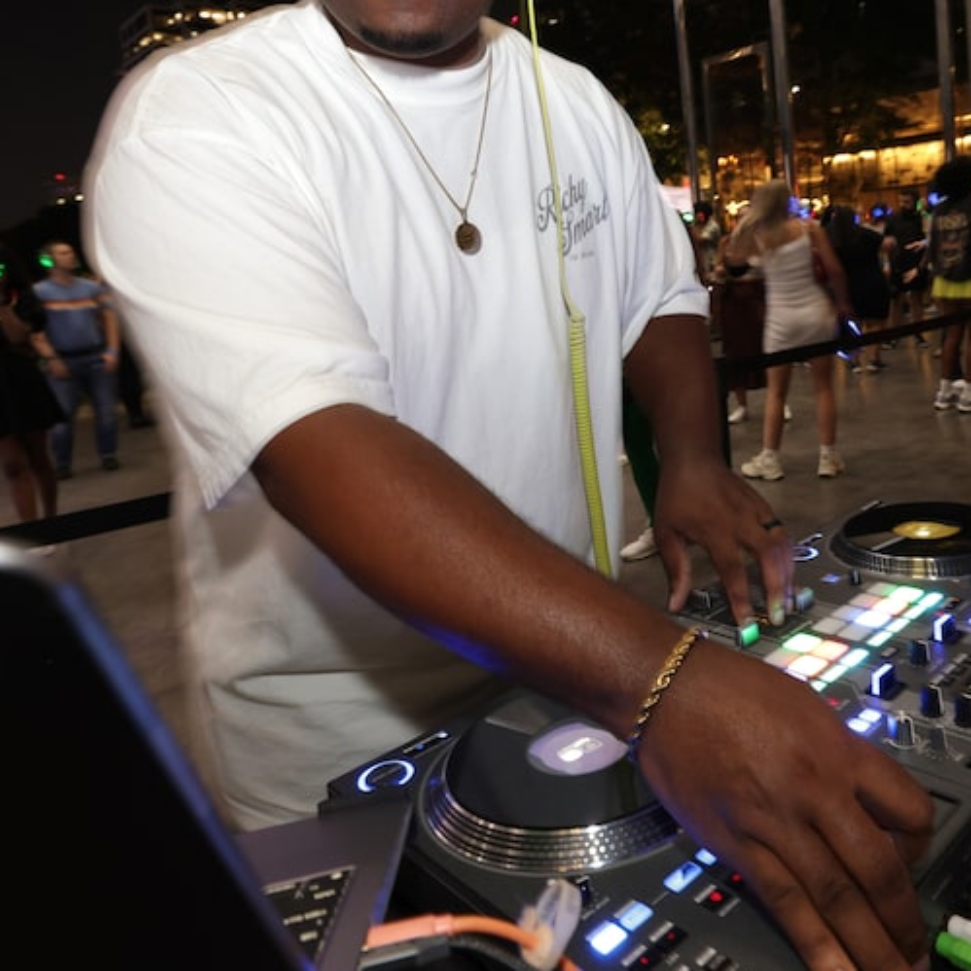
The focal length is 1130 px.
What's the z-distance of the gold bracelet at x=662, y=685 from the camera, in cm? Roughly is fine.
Maybe 53 cm.
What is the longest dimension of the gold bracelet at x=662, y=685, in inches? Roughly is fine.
It's 3 in long.
